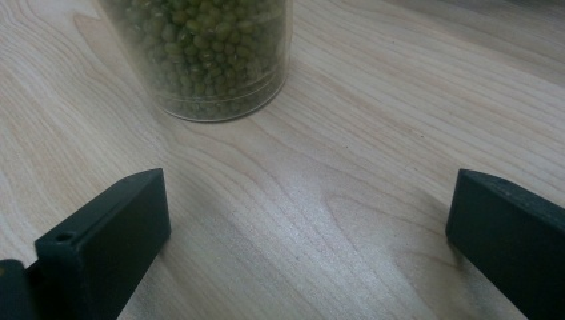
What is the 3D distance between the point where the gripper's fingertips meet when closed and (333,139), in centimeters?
2.3

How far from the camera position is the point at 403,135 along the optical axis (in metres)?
0.124

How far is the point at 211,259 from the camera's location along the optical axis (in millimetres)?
100

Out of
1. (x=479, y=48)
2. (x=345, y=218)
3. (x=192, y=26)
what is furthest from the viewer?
(x=479, y=48)

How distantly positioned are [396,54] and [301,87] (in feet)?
0.175

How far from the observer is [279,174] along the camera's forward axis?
116 millimetres

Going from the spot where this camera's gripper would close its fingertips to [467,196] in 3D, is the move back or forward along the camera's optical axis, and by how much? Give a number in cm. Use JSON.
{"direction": "back", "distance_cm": 3.6}

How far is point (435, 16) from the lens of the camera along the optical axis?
0.160 metres

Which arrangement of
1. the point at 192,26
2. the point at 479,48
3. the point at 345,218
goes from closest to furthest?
the point at 192,26
the point at 345,218
the point at 479,48

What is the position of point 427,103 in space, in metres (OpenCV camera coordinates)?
(0.066, -0.026, 0.132)

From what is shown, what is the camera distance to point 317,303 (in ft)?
0.304

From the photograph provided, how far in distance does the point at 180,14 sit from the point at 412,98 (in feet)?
0.339

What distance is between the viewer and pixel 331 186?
11.3 cm

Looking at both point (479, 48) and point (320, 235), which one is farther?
point (479, 48)

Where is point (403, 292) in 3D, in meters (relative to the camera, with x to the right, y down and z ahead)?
(0.040, 0.044, 0.095)

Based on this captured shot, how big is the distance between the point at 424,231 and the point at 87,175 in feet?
0.431

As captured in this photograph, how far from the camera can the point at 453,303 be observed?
9.2cm

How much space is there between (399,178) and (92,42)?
16.7cm

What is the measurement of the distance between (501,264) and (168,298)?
90 millimetres

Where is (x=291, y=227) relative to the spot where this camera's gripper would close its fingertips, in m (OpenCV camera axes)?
(-0.005, 0.018, -0.007)

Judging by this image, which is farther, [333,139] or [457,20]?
[457,20]

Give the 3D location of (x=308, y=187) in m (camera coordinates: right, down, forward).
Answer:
(0.010, 0.011, 0.113)

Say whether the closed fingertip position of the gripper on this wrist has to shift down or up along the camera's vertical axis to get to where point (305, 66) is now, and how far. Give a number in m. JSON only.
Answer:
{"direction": "up", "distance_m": 0.053}

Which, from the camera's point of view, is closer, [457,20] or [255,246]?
[255,246]

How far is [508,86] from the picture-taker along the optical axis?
136 millimetres

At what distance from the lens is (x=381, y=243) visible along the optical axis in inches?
4.03
